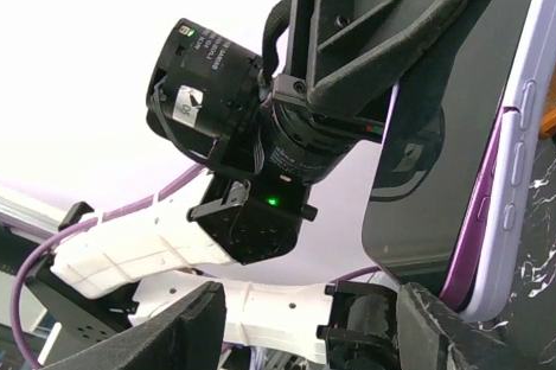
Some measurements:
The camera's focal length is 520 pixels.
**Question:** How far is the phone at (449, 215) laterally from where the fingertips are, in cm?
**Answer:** right 4.0

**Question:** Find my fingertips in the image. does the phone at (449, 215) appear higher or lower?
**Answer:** higher

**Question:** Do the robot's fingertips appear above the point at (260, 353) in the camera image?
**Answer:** yes

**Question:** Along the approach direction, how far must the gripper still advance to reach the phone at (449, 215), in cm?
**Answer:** 1.3

